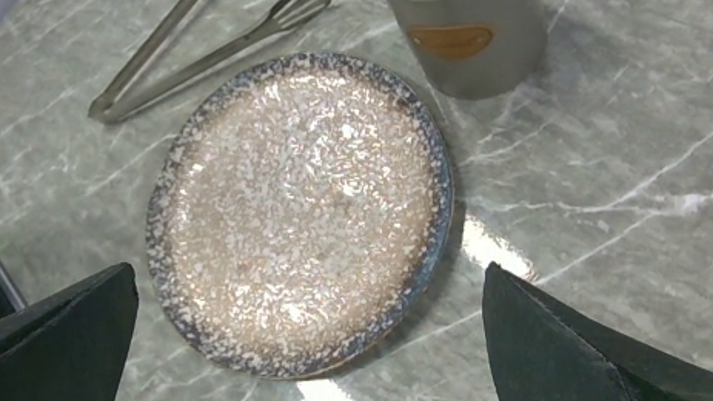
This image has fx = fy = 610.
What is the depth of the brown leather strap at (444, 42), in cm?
40.4
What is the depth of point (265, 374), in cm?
46.1
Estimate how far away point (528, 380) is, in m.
0.113
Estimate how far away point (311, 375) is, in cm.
46.5
